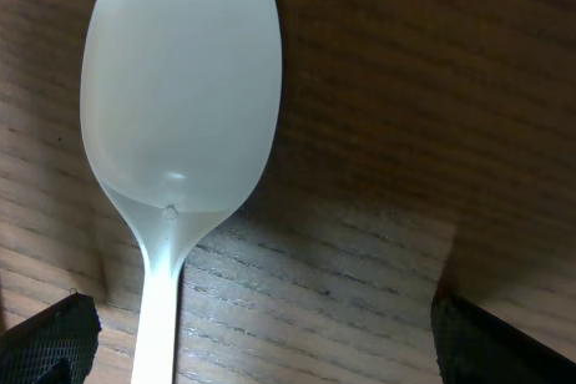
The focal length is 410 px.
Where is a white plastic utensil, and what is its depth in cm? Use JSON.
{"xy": [181, 77], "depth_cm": 7.5}
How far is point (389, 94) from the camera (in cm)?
7.5
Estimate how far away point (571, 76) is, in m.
0.072
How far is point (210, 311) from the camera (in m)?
0.099
